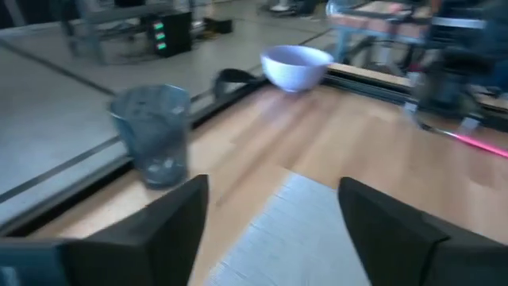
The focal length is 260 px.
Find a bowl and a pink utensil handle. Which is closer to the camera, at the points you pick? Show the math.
Bowl: pixel (288, 74), depth ≈ 55.2 cm
Pink utensil handle: pixel (466, 139), depth ≈ 48.6 cm
Depths: 48.6 < 55.2
Closer: pink utensil handle
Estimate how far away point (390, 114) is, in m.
0.573
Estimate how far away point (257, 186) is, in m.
0.370
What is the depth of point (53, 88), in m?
2.635
